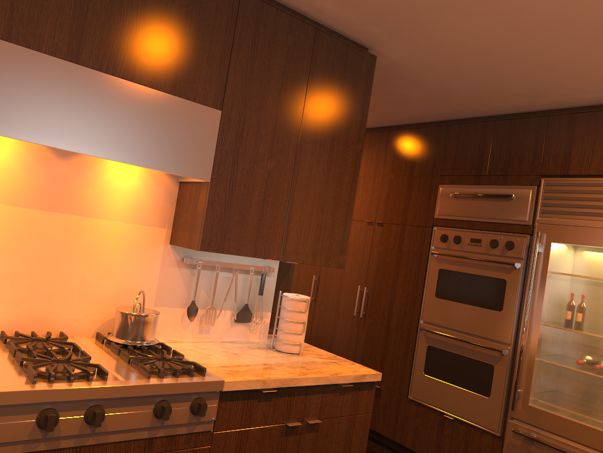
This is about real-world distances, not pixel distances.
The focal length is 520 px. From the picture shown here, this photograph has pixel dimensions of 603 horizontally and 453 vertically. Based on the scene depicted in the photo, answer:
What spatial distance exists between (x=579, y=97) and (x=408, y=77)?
1.01 meters

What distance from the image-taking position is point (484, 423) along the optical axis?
3419 millimetres

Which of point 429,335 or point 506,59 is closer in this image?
point 506,59

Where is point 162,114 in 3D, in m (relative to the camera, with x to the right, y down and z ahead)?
(-0.56, -0.46, 2.13)

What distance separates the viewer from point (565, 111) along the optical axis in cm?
335

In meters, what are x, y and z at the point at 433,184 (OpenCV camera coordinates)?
(1.02, -0.32, 4.02)

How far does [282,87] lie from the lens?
2.49m

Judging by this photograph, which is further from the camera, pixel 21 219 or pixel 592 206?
pixel 592 206

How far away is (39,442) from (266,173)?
1.41 meters

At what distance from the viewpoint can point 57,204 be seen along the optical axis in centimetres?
219

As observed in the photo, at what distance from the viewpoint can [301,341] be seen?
264 cm

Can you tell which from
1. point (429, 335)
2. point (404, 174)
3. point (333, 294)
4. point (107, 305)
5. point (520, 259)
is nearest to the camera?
point (107, 305)

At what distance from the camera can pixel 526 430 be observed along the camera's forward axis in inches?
126

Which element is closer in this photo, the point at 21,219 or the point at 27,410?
the point at 27,410

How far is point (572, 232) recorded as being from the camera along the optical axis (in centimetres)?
315

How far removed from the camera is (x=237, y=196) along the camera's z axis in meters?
2.38

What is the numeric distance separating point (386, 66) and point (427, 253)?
4.98 ft

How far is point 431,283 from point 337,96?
180 cm

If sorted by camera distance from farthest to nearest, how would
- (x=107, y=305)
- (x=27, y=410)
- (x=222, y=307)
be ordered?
1. (x=222, y=307)
2. (x=107, y=305)
3. (x=27, y=410)

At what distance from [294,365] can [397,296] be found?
1901 millimetres

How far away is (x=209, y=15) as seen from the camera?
7.31 feet

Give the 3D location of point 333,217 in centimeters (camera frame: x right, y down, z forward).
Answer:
(17, -5, 275)

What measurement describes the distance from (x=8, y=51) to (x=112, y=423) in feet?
4.27
